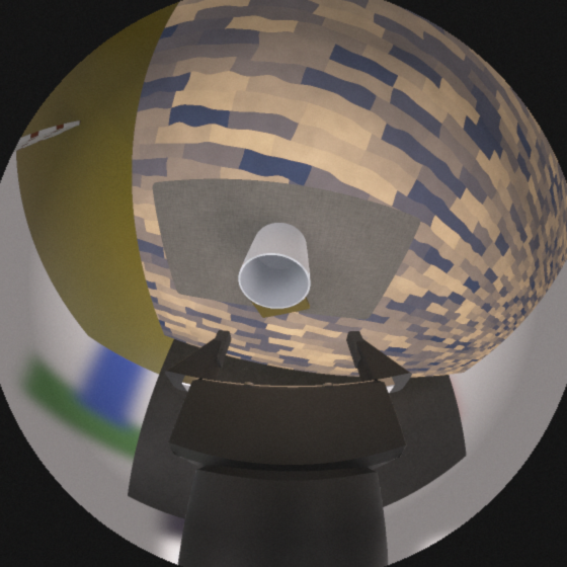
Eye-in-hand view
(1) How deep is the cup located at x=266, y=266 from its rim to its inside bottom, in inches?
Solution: ~3.0 in.
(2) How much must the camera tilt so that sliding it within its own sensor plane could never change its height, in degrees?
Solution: ~41 degrees.
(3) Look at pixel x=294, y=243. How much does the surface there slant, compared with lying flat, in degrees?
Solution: ~89 degrees.
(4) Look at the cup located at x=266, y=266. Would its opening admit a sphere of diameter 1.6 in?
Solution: Yep.
